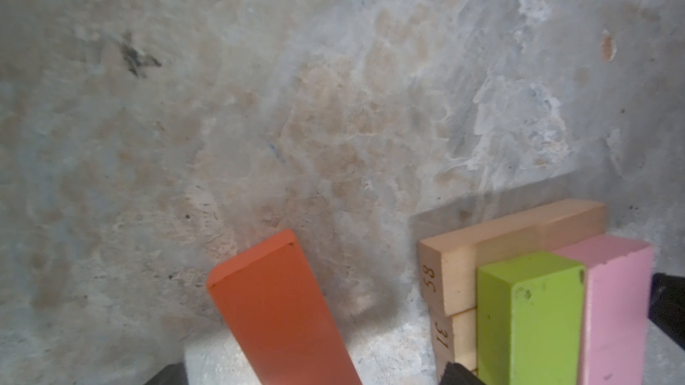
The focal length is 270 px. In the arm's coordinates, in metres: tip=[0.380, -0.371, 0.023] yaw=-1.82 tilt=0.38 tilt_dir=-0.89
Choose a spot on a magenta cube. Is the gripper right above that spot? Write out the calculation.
Magenta cube: pixel (615, 258)
Going straight down, the gripper lands at: (311, 380)
Gap right in the picture ≈ 0.104 m
Gap up in the picture ≈ 0.038 m
Picture right, in the arm's axes = (cos(yaw), sin(yaw)) = (cos(-1.82), sin(-1.82)) = (-0.247, -0.969)
Picture up, in the arm's axes = (-sin(yaw), cos(yaw)) = (0.969, -0.247)
Move = gap right × picture right + gap up × picture up = 0.104 × (-0.247, -0.969) + 0.038 × (0.969, -0.247) = (0.011, -0.110) m
Goal = tip + move = (0.380, -0.371) + (0.011, -0.110) = (0.391, -0.481) m
Length of the move = √(0.011² + (-0.110)²) = 0.111 m
Lined up (within 0.02 m)? 0.111 ≥ 0.02, so no
